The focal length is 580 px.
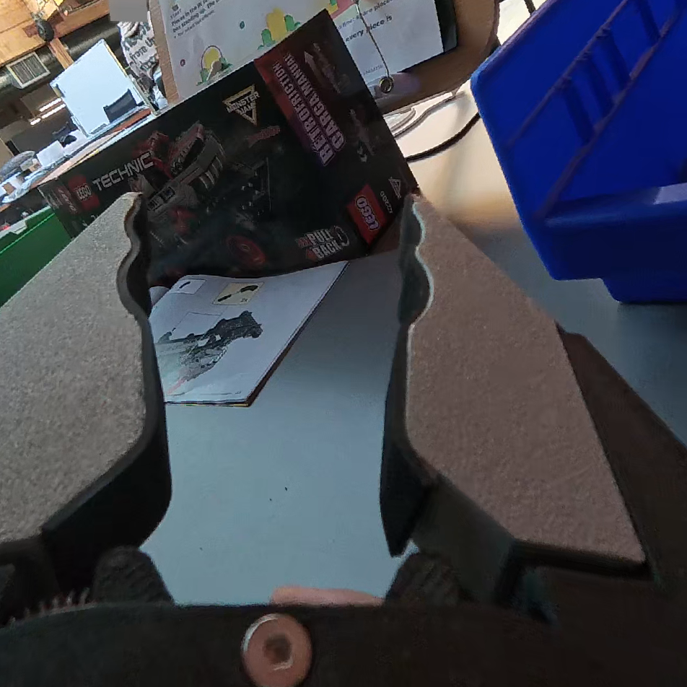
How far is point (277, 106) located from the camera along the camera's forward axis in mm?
319

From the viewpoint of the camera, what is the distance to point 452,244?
0.115 meters

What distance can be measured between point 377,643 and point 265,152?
33.0cm

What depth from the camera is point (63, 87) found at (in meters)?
3.892

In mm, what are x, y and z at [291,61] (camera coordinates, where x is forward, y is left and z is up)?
(327, 32, 171)

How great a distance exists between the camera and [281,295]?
0.390 metres

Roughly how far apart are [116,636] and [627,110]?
0.271 m

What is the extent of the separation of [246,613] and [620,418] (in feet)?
0.181

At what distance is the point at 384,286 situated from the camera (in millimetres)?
332

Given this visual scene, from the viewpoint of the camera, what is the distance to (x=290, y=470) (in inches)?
9.87

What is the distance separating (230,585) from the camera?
218mm

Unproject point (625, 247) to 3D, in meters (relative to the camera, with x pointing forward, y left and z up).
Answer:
(0.192, -0.087, 0.032)

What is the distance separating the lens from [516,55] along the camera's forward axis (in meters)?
0.204

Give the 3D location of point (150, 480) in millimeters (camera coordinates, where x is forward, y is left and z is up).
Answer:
(73, 25, -16)

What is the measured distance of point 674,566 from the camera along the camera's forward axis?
0.069 metres
